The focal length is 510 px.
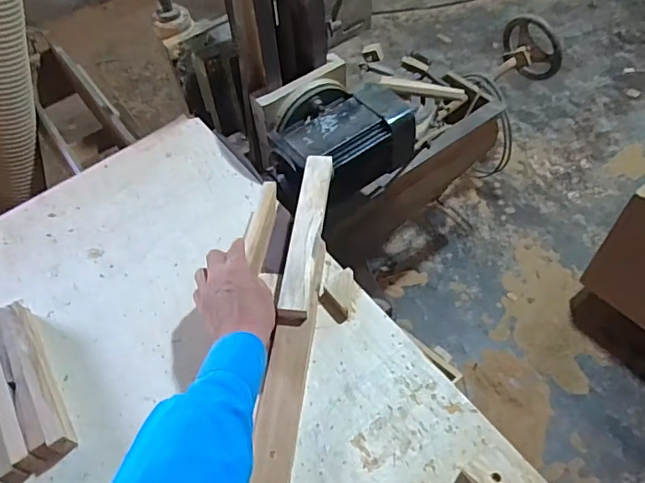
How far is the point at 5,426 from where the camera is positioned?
0.58 meters

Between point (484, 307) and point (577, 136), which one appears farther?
point (577, 136)

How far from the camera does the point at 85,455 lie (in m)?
0.60

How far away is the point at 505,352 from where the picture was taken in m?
1.59

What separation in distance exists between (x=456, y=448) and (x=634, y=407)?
1.17 metres

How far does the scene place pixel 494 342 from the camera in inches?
63.45

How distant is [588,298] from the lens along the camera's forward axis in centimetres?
164.3

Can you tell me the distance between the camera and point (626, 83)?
86.24 inches

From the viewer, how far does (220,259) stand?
634 millimetres

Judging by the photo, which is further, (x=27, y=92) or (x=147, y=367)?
(x=27, y=92)

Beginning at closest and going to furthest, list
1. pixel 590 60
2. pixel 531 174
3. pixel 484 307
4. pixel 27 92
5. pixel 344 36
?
pixel 27 92 → pixel 344 36 → pixel 484 307 → pixel 531 174 → pixel 590 60

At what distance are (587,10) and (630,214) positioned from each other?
1451mm

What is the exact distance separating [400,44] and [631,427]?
1.85 meters

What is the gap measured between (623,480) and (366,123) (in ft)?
3.84

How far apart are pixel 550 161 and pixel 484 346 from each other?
81.3cm

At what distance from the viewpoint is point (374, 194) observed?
1197 mm

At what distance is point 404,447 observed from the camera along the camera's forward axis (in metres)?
0.59

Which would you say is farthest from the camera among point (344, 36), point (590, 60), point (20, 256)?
point (590, 60)

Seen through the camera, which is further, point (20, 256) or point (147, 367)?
point (20, 256)

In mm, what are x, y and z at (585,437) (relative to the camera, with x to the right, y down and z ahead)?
(726, 542, 1442)

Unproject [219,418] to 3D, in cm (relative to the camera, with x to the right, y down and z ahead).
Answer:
(-8.8, 15.1, 43.4)

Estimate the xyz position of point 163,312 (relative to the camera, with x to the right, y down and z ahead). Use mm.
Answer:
(-220, 99, 703)

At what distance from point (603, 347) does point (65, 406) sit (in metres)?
1.55
